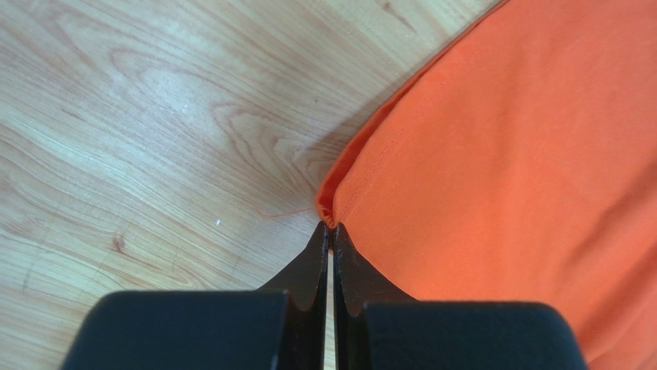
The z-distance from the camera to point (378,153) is 17.3 centimetres.
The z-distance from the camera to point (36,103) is 13.1 centimetres.
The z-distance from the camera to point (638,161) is 22.1 centimetres.
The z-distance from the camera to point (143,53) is 13.5 centimetres.
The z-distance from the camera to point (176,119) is 14.6 centimetres.
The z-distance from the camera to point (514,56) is 17.7 centimetres.
